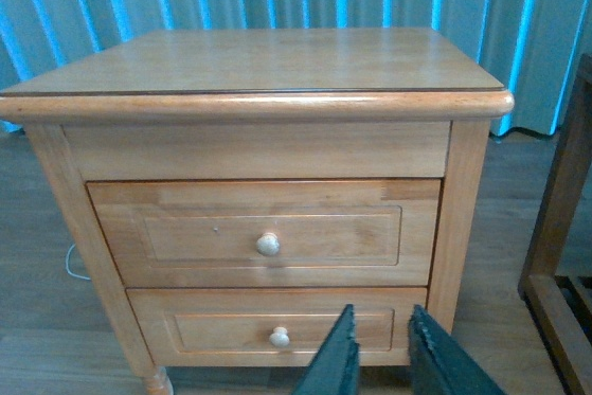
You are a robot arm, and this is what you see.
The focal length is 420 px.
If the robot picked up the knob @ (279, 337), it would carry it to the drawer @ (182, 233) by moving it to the left in the frame.
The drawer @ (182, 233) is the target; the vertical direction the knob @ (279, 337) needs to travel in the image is up.
